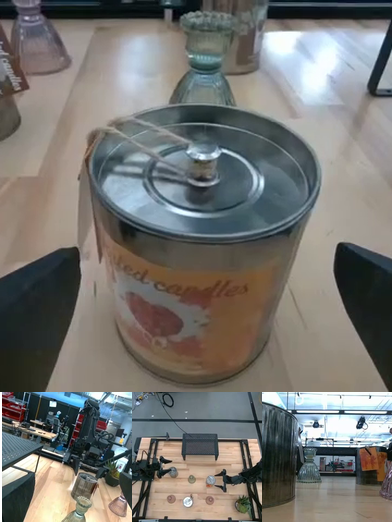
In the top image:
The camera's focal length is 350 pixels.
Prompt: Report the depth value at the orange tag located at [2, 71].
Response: Roughly 23.8 cm.

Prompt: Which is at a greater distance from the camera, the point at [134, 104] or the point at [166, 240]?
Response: The point at [134, 104].

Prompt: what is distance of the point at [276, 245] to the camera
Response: Roughly 9.9 cm.

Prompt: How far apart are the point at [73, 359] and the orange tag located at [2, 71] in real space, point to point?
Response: Roughly 19.7 cm.

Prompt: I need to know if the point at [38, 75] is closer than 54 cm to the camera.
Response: Yes.

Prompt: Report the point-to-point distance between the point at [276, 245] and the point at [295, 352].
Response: Roughly 9.1 cm.

